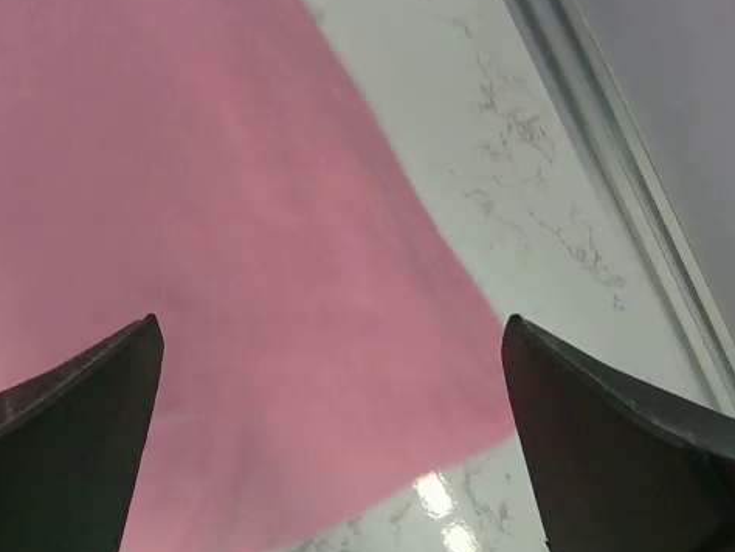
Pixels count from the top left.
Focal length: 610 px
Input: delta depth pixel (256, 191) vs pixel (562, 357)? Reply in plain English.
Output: By about 24.5 cm.
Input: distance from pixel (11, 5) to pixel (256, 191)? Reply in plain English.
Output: It's about 17.9 cm.
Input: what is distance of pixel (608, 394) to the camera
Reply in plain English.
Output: Pixel (608, 394) sits about 9.8 cm away.
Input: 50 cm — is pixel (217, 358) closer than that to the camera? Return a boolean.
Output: true
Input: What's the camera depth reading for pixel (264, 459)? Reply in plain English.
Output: Depth: 37.0 cm.
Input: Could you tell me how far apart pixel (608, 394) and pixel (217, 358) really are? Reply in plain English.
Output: Close to 29.6 cm.
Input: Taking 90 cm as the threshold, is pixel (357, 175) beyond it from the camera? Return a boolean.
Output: false
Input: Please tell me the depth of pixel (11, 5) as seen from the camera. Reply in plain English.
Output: Looks like 33.5 cm.
